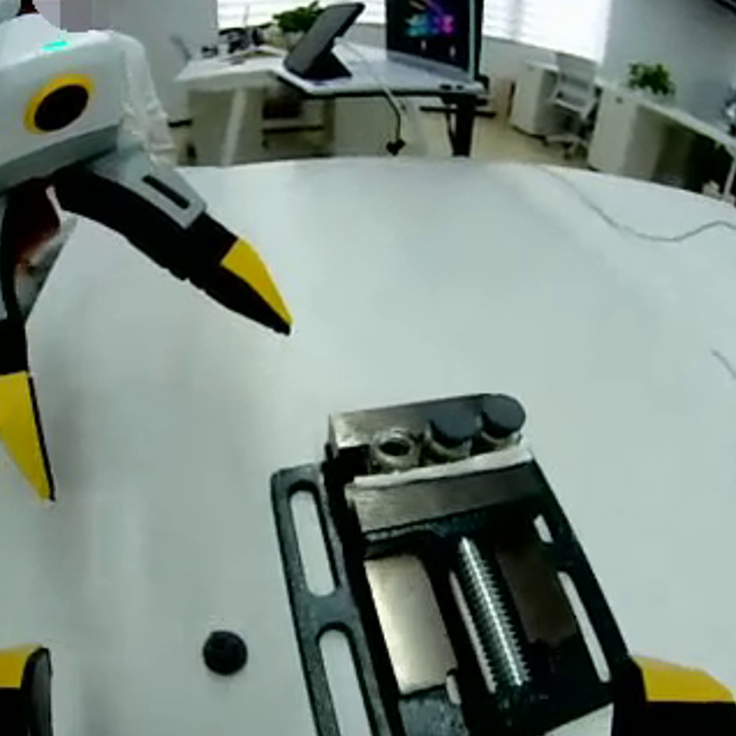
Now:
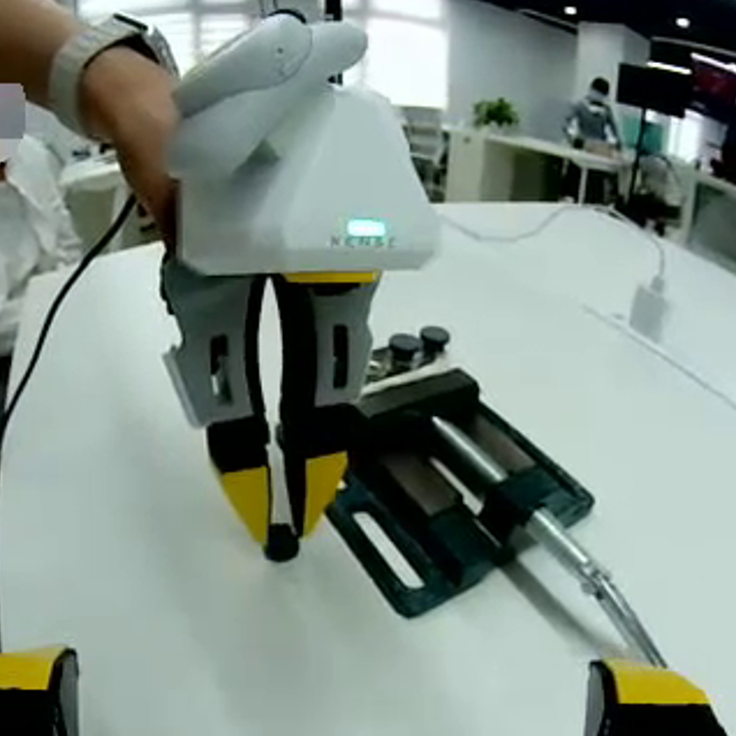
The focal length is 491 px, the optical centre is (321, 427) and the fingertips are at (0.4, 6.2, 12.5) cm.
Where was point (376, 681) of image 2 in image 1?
out of view
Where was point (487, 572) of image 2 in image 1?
out of view
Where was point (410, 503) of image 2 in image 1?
[387, 663]
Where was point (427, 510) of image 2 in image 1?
[401, 683]
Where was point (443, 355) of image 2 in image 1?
[509, 444]
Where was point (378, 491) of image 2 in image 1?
[364, 614]
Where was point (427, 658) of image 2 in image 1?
out of view
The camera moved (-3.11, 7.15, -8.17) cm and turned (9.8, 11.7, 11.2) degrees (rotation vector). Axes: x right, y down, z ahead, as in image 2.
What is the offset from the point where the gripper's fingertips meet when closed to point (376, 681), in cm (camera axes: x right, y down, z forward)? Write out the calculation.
Same point in image 1: out of view, so can't triangulate
Depth by eye ~ 18.0 cm
Right of the camera ~ 2.2 cm
Down from the camera ~ 10.3 cm
From the fingertips = (right, down, depth) - fingertips = (2.2, 10.3, 18.0) - (0.4, 6.2, 12.5) = (1.8, 4.1, 5.5) cm
Is that point where the fingertips would close? no
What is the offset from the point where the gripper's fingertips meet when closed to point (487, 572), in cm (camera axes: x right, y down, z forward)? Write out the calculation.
Same point in image 1: out of view, so can't triangulate
Depth by eye ~ 21.7 cm
Right of the camera ~ 7.9 cm
Down from the camera ~ 6.9 cm
From the fingertips = (right, down, depth) - fingertips = (7.9, 6.9, 21.7) - (0.4, 6.2, 12.5) = (7.5, 0.7, 9.2) cm
Is that point where the fingertips would close? no
